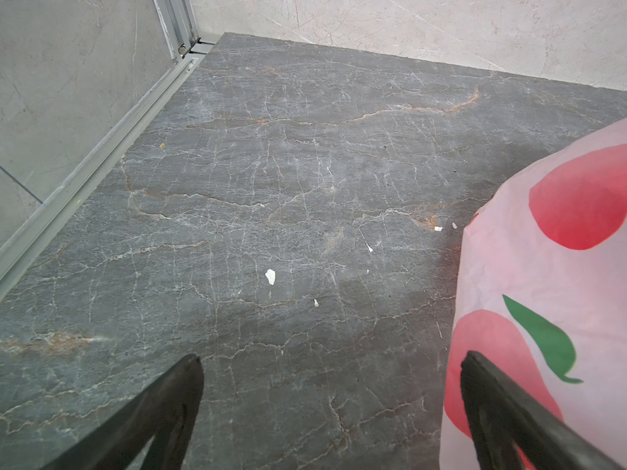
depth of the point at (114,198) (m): 0.21
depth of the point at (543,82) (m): 0.32
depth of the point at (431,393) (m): 0.14
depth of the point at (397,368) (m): 0.15
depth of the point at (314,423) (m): 0.14
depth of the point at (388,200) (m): 0.21
